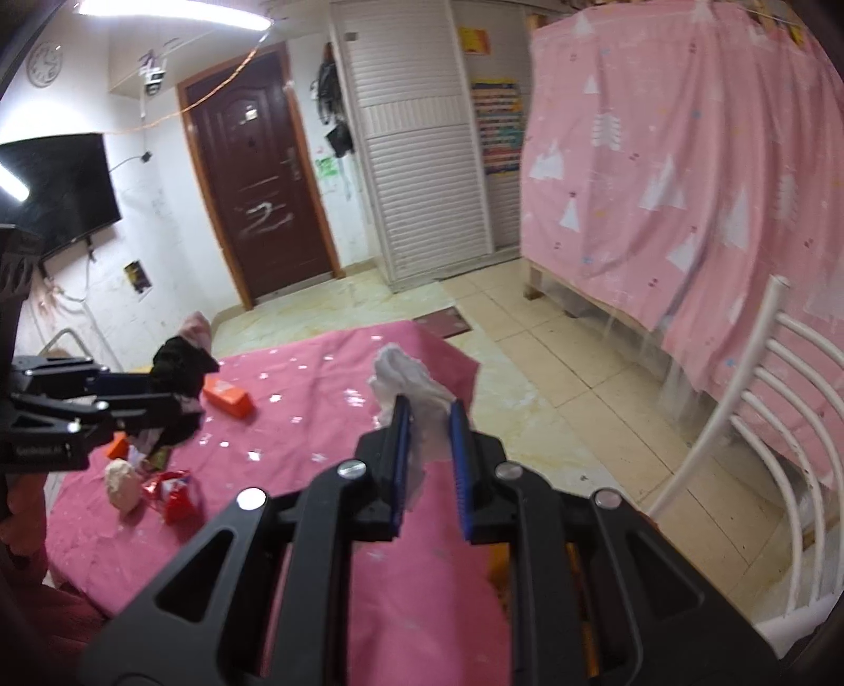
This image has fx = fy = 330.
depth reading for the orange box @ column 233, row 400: 11.6 inches
